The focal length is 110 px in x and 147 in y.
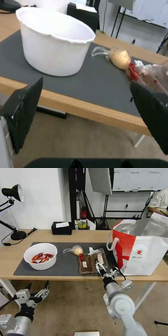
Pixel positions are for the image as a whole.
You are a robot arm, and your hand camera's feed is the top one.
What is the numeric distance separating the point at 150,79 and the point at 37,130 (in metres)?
0.997

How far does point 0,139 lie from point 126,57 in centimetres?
47.2

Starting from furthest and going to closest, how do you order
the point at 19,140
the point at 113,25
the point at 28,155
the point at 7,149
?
1. the point at 113,25
2. the point at 28,155
3. the point at 19,140
4. the point at 7,149

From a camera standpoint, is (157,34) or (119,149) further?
(157,34)

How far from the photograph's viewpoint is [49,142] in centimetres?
102.0

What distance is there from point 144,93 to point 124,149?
1270 mm

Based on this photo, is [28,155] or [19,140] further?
[28,155]

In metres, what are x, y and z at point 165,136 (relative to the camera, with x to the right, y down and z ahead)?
(0.058, 0.028, 0.084)

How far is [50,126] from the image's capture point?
1124 mm

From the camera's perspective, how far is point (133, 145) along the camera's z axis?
127.3 cm

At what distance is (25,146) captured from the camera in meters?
0.945

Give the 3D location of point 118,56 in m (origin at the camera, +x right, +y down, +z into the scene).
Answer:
(0.136, -0.082, 0.466)

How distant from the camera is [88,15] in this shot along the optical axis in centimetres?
67.0

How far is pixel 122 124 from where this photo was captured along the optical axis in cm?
29.5

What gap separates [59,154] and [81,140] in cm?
24.3

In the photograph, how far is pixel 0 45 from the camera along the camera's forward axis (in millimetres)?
339

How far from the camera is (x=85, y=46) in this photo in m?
0.306
